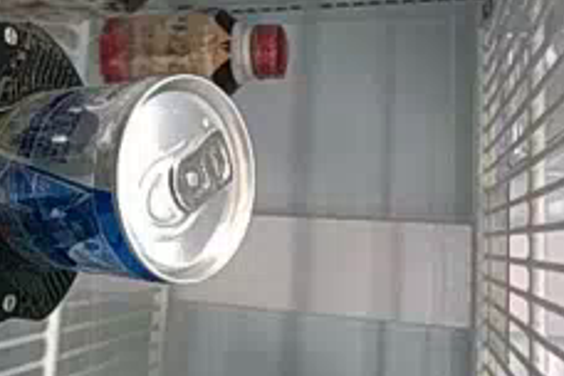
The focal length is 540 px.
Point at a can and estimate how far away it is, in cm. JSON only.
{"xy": [100, 176], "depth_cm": 12.0}
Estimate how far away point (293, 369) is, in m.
0.487
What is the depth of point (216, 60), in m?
0.358
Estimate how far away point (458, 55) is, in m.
0.470
